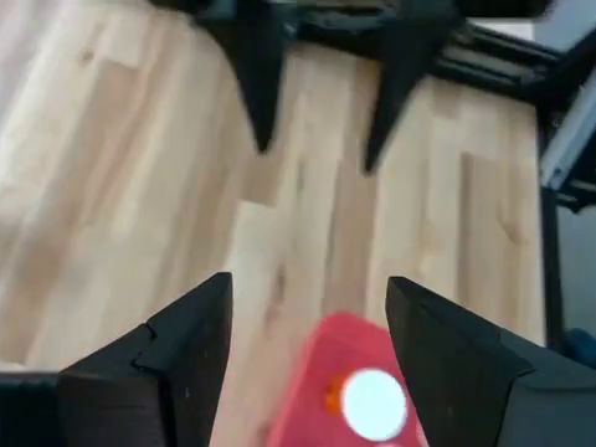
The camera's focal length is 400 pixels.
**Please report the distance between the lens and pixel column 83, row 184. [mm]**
The estimated depth of pixel column 83, row 184 from the camera is 348 mm.

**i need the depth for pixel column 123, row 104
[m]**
From the viewpoint of this photo, pixel column 123, row 104 is 0.380 m away.

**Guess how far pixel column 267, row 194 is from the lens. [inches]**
From where the picture was taken, pixel column 267, row 194 is about 15.1 in away.

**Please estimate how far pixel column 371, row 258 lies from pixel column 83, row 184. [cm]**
Pixel column 83, row 184 lies at a distance from pixel column 371, row 258 of about 27.1 cm.

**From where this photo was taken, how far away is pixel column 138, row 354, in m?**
The z-distance from the camera to pixel column 138, row 354 is 0.061 m.

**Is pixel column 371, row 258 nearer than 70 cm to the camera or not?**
yes

